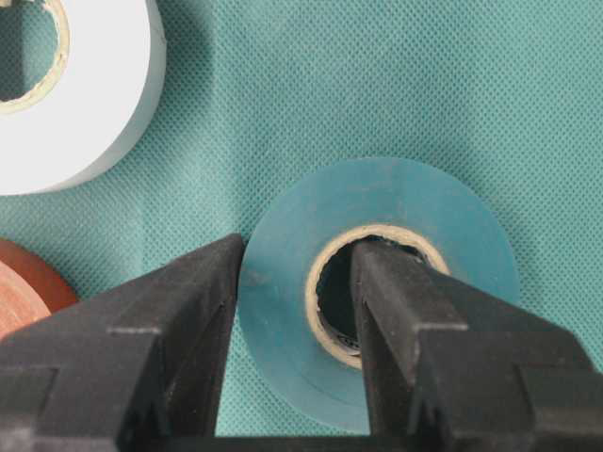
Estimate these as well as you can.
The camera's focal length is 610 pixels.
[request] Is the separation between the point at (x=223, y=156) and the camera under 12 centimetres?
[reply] Nope.
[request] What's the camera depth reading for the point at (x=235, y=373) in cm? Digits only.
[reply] 17.1
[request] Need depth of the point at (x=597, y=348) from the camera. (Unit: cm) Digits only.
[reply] 17.1
